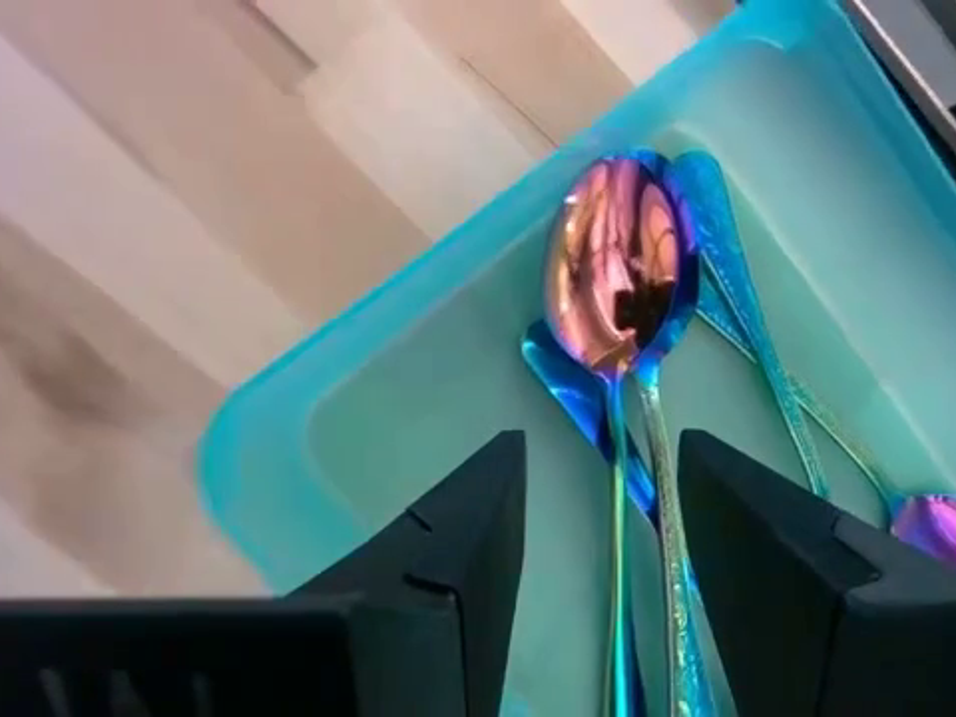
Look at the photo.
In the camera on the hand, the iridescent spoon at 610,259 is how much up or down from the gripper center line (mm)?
up 17
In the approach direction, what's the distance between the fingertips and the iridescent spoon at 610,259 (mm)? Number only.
89
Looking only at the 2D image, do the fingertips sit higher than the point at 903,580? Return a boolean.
true
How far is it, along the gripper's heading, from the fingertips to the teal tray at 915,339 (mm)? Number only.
130
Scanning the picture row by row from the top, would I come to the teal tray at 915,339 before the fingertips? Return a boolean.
true
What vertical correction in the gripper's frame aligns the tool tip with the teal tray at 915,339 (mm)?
down 21
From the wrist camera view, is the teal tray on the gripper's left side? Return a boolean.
false
